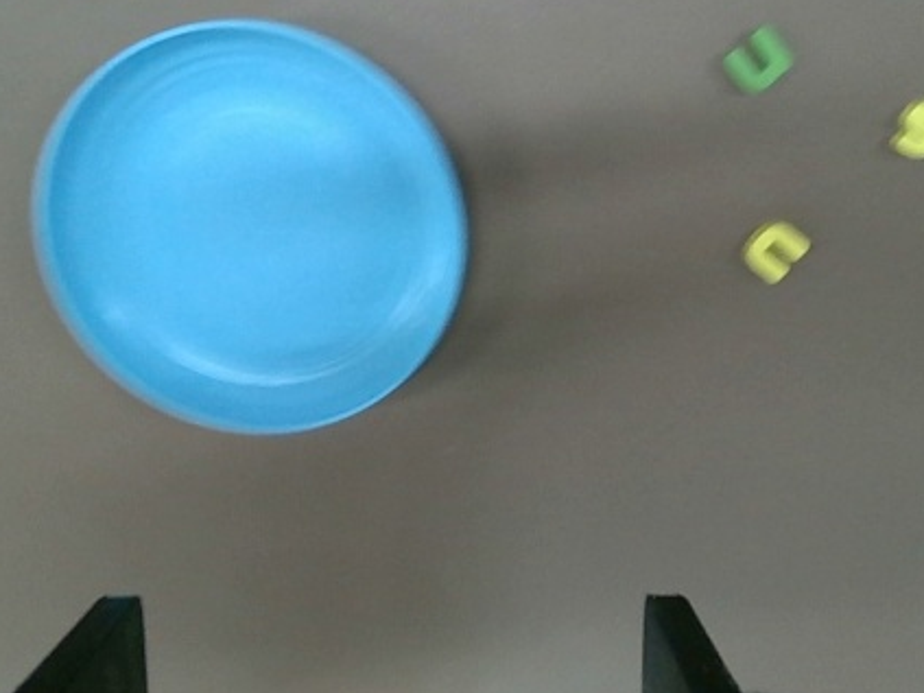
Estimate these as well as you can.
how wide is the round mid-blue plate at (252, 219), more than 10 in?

No

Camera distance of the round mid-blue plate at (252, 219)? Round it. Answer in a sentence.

Looking through the camera, the round mid-blue plate at (252, 219) is about 16 in away.

